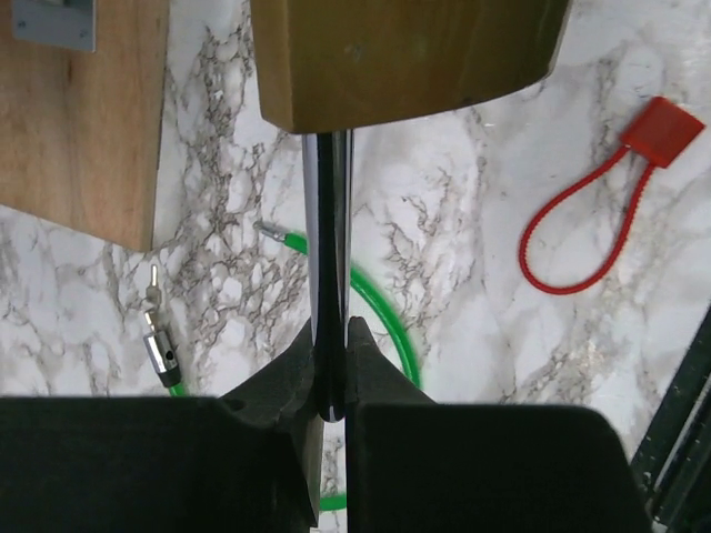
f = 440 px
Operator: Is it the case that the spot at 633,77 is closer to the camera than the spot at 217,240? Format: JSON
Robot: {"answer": true}
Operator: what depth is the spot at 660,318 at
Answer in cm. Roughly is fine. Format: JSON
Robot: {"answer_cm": 30}
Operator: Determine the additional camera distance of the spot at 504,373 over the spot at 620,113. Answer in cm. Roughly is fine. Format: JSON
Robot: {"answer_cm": 6}
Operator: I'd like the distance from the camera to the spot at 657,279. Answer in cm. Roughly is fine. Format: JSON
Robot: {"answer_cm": 29}
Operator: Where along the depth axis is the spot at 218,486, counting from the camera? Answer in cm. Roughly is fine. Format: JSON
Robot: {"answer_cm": 3}
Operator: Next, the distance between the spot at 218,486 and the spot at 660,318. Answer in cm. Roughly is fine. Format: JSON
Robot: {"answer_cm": 35}
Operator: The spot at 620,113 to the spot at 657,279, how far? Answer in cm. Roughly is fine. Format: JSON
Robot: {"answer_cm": 11}
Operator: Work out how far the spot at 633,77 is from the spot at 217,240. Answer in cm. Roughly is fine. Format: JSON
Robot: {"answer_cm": 35}
